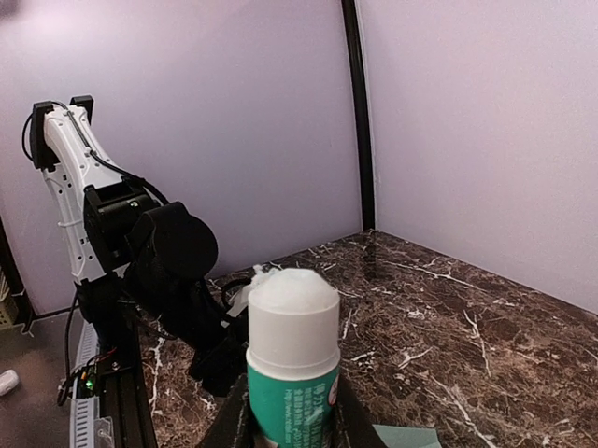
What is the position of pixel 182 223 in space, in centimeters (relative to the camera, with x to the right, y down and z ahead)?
(-8.8, -0.1, 25.3)

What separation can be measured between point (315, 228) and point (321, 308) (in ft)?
2.868

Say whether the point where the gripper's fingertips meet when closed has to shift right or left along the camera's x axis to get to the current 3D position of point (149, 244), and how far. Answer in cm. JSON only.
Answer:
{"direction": "left", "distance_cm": 11.3}

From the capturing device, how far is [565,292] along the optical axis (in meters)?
0.474

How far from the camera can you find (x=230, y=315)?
0.325 metres

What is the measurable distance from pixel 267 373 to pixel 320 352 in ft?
0.043

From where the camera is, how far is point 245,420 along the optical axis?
0.219 ft

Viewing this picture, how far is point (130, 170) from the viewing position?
655 millimetres

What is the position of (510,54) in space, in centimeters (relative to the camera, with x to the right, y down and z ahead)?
(44.0, -34.1, 47.2)

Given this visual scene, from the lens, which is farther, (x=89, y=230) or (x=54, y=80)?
(x=54, y=80)

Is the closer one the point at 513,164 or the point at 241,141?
the point at 513,164

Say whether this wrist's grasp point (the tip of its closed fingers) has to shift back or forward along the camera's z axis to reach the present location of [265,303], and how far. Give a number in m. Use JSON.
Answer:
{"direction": "back", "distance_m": 0.026}

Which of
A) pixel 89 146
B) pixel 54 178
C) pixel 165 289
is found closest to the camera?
pixel 165 289

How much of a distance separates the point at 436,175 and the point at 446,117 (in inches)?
5.87

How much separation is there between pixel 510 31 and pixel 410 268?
0.567 meters

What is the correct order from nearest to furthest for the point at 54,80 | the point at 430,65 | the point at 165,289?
the point at 165,289, the point at 54,80, the point at 430,65

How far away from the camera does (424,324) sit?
1.628ft

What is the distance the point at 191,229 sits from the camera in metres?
0.255

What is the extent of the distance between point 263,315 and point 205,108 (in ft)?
2.401

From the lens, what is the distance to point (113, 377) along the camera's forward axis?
428mm

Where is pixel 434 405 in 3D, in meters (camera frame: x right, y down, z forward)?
(0.037, 0.046, 0.068)

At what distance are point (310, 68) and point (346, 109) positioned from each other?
0.167m

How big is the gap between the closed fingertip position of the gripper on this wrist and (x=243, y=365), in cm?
21.2

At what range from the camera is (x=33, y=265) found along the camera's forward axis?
588 mm

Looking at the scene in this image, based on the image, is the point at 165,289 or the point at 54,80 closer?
the point at 165,289

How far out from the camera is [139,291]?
268 millimetres

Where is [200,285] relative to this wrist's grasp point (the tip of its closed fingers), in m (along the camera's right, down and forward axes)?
(-0.085, 0.005, 0.197)
